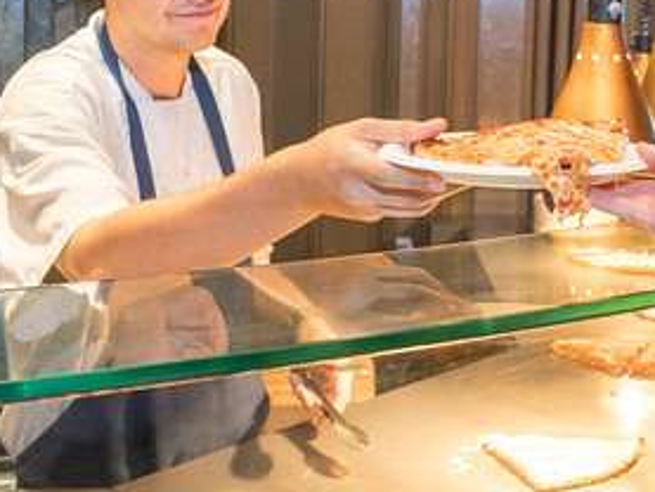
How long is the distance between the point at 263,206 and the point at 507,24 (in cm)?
218

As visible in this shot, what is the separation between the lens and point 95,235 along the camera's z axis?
184 centimetres

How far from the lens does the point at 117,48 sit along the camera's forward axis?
90.8 inches

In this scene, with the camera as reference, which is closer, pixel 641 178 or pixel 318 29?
pixel 641 178

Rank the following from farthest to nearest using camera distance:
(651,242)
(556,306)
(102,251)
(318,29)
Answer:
(318,29)
(102,251)
(651,242)
(556,306)

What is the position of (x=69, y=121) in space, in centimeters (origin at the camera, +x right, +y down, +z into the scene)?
(-42, -21, 205)

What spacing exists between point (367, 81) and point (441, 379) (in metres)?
2.11

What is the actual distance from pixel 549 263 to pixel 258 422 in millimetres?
399

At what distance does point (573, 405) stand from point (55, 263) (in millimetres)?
835

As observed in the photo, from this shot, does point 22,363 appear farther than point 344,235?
No

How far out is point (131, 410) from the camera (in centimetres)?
144

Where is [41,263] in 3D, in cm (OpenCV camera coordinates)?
(-44, 2, 197)

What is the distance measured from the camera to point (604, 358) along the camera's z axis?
1.84 meters

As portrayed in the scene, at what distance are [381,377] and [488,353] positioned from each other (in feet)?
0.83

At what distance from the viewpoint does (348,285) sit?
1.25 m

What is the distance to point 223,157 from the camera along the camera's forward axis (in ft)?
8.05

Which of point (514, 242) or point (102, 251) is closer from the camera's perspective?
point (514, 242)

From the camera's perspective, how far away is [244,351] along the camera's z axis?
3.24 ft

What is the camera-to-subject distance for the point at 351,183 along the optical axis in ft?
4.65

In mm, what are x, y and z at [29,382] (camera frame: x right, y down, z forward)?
(-212, 96, 913)

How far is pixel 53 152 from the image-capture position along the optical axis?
197 cm

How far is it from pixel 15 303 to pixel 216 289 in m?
0.19

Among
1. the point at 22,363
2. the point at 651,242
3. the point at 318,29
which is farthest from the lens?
the point at 318,29
